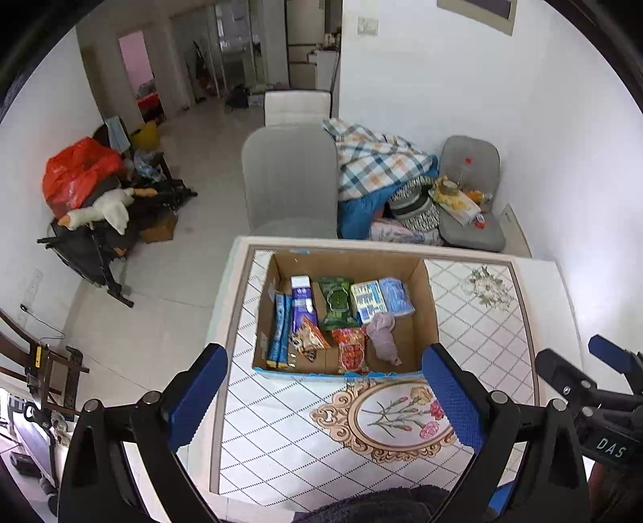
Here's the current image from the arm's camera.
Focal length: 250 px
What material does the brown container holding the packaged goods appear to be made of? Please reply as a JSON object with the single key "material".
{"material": "cardboard"}
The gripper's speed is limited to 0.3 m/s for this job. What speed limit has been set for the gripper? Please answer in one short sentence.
The gripper's speed limit is 0.3 m/s.
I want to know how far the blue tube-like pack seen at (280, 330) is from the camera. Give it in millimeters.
508
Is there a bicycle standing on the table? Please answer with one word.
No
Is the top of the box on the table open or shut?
Open at the top
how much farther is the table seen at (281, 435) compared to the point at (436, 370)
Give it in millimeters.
328
